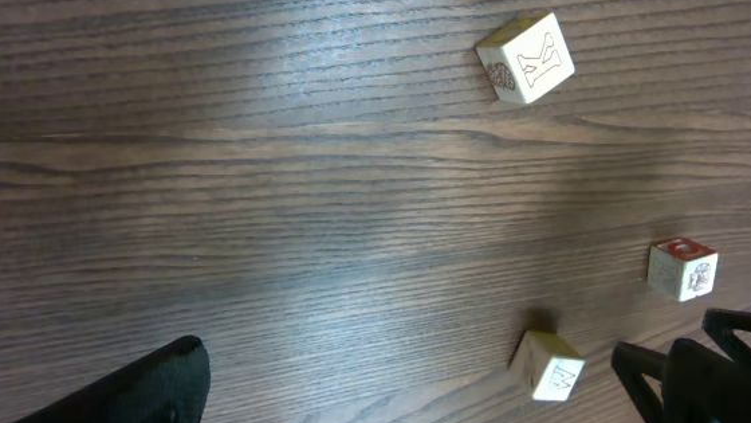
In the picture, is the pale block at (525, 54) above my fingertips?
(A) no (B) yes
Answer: (B) yes
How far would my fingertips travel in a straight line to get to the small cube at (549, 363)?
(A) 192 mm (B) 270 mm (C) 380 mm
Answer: (A) 192 mm
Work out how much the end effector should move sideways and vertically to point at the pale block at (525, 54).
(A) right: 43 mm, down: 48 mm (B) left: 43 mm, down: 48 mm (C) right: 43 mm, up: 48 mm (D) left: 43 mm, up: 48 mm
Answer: (C) right: 43 mm, up: 48 mm
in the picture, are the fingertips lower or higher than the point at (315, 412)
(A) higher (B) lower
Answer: (A) higher
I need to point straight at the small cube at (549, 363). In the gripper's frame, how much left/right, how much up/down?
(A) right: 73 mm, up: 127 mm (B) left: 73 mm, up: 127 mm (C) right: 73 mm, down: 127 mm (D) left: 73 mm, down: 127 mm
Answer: (C) right: 73 mm, down: 127 mm
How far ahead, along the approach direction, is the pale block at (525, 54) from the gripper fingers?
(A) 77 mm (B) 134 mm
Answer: (B) 134 mm
